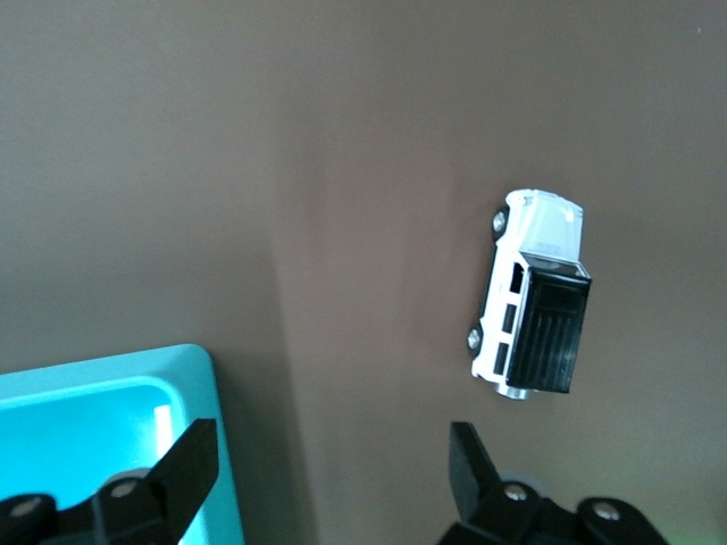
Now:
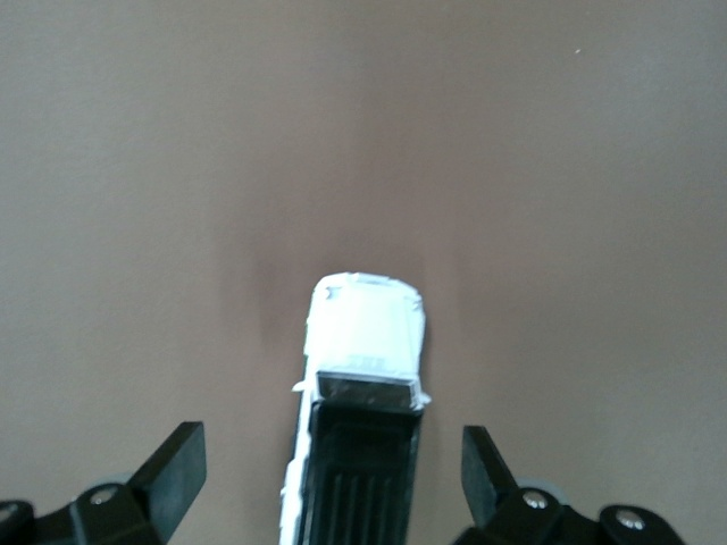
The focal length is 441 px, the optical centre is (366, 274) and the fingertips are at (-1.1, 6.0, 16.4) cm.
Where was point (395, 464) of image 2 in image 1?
[574, 311]
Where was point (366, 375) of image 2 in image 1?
[548, 257]
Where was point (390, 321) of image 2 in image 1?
[564, 223]
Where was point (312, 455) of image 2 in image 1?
[526, 300]
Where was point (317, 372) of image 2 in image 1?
[519, 252]
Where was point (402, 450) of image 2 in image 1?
[579, 302]
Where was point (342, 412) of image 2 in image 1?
[544, 276]
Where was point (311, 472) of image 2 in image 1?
[525, 310]
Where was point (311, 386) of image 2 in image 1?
[514, 260]
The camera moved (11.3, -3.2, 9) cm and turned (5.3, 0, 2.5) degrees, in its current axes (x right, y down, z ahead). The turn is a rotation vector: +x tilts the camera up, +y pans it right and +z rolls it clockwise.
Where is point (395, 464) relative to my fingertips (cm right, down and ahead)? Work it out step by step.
In image 1: (574, 311)
Lens distortion: small
With the camera's turn undone = (574, 311) rotated by (-5.3, 0, -2.5) degrees = (579, 343)
Parallax in x = 579 - 395 = 184 px
Pixels from centre = 579 - 366 = 213 px
Depth = (focal length · move right - pixels from centre · move ahead) / parallax = (441 · 11.3 - 213 · 9) / 184 = (4983.3 - 1917) / 184 = 3066.3 / 184 = 16.7 cm
Right of the camera = (x - centre x) · depth / focal length = (395 - 366) · 16.7 / 441 = 1.1 cm
Down from the camera = (y - centre y) · depth / focal length = (464 - 274) · 16.7 / 441 = 7.2 cm
From the fingertips = (right, down, depth) - fingertips = (1.1, 7.2, 16.7) - (-1.1, 6.0, 16.4) = (2.2, 1.2, 0.3) cm
Is that point where the fingertips would close? maybe
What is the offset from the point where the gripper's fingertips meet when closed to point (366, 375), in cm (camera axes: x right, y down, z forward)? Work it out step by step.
In image 1: (548, 257)
Lens distortion: small
With the camera's turn undone = (548, 257) rotated by (-5.3, 0, -2.5) degrees = (548, 290)
Parallax in x = 548 - 366 = 182 px
Pixels from centre = 548 - 366 = 182 px
Depth = (focal length · move right - pixels from centre · move ahead) / parallax = (441 · 11.3 - 182 · 9) / 182 = (4983.3 - 1638) / 182 = 3345.3 / 182 = 18.4 cm
Right of the camera = (x - centre x) · depth / focal length = (366 - 366) · 18.4 / 441 = 0.0 cm
Down from the camera = (y - centre y) · depth / focal length = (375 - 274) · 18.4 / 441 = 4.2 cm
From the fingertips = (right, down, depth) - fingertips = (0.0, 4.2, 18.4) - (-1.1, 6.0, 16.4) = (1.1, -1.8, 2.0) cm
Is that point where the fingertips would close? no
